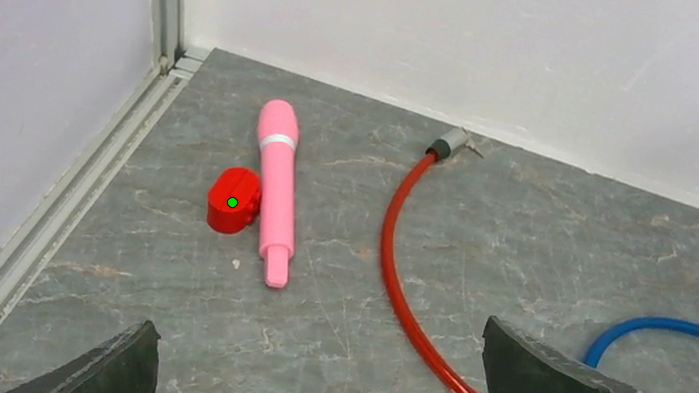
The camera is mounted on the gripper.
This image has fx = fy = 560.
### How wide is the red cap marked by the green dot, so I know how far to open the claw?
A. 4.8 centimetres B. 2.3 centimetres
A.

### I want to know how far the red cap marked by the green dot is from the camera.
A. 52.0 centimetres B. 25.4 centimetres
A.

